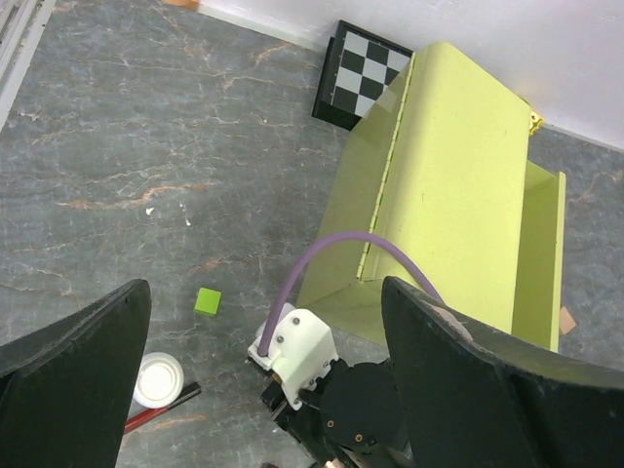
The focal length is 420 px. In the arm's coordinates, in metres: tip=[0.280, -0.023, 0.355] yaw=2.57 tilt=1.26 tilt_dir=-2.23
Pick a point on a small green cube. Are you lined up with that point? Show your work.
Small green cube: at (207, 302)
Spot straight below the gripper: (186, 361)
Gap right in the image ≈ 0.017 m
Gap up in the image ≈ 0.060 m
Image right, in the arm's axes = (cos(yaw), sin(yaw)) = (cos(2.57), sin(2.57)) = (-0.841, 0.541)
Image up, in the arm's axes = (-sin(yaw), cos(yaw)) = (-0.541, -0.841)
Move = gap right × image right + gap up × image up = 0.017 × (-0.841, 0.541) + 0.060 × (-0.541, -0.841) = (-0.047, -0.041) m
New position = tip + move = (0.280, -0.023) + (-0.047, -0.041) = (0.233, -0.064) m
Distance to move = √((-0.047)² + (-0.041)²) = 0.062 m
Lined up (within 0.02 m)? 0.062 ≥ 0.02, so no
